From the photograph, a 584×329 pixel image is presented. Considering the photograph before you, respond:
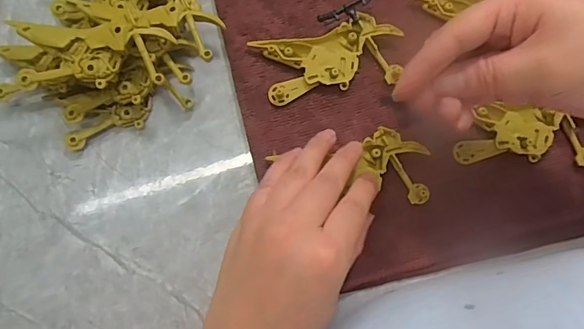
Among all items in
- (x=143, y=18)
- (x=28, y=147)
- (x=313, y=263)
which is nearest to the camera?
(x=313, y=263)

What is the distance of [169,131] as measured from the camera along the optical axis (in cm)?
33.3

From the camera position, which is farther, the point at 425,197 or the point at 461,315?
the point at 425,197

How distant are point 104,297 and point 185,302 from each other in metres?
0.056

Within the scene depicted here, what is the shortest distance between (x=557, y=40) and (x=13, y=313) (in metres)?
0.366

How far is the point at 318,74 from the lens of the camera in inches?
12.77

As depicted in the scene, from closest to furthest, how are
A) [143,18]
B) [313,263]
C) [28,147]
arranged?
[313,263], [143,18], [28,147]

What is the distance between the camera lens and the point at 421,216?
1.060ft

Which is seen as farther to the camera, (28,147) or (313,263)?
(28,147)

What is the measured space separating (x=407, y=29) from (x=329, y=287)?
20.2 cm

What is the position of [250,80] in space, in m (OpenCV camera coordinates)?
(-0.030, -0.061, 0.328)

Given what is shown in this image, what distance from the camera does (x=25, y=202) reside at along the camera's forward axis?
0.325m

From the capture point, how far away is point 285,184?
0.273 metres

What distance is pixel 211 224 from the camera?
32.6 cm

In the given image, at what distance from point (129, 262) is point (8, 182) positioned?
0.344ft

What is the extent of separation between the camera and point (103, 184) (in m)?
0.328

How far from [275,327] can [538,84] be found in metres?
0.178

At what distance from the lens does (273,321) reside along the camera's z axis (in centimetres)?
24.0

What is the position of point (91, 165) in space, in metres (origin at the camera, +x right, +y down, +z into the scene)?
(-0.145, 0.000, 0.330)

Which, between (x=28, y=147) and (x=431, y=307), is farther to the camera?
(x=28, y=147)

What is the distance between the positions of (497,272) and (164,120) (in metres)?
0.241

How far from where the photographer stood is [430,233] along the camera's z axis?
326 mm

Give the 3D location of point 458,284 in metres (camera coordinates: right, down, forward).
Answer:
(0.097, 0.069, 0.272)
